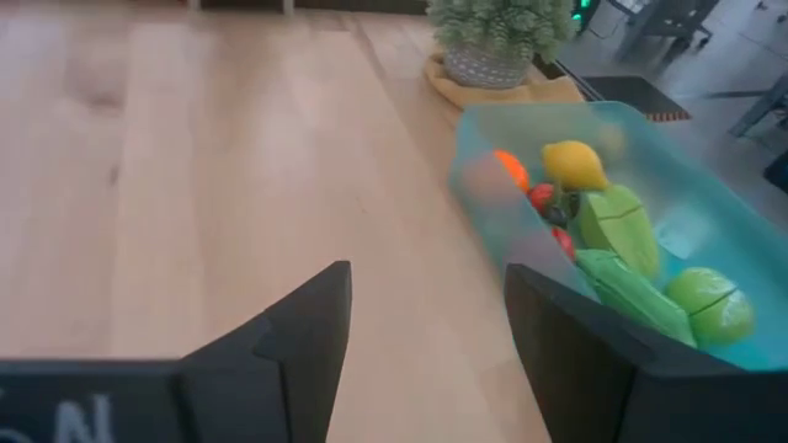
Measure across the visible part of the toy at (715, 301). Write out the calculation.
Actual size ≈ 3.7 cm
Edge pixels: (691, 319), (736, 288)
Size in the image = sqrt((736 - 691)^2 + (319 - 288)^2) = 55 px
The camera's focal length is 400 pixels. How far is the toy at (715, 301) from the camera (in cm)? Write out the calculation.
Distance = focal length * actual size / size in the image = 400 * 3.7 / 55 = 26.9 cm
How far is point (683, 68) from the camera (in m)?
3.383
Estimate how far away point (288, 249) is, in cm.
27.0
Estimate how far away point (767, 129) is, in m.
2.889
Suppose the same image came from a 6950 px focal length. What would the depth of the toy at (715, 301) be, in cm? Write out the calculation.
Distance = focal length * actual size / size in the image = 6950 * 3.7 / 55 = 467.5 cm
